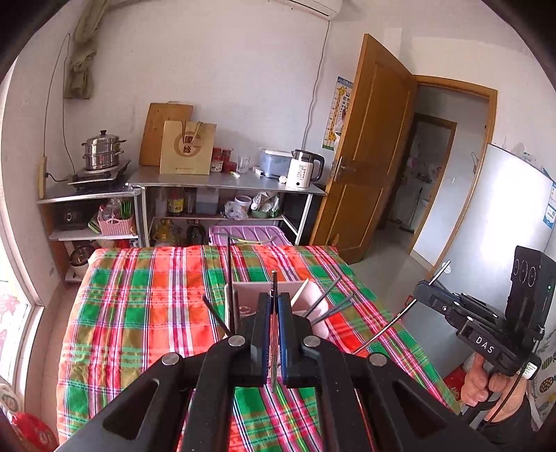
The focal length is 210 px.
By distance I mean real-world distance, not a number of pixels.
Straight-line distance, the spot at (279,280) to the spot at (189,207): 112.8 centimeters.
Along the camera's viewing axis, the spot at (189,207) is 142.9 centimeters out.
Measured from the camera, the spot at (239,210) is 153.1 centimeters away.
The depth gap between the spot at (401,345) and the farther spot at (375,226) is 154.7 centimeters.
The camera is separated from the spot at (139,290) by 40.6 centimeters.
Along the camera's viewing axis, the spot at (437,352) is 80.5 centimeters out.
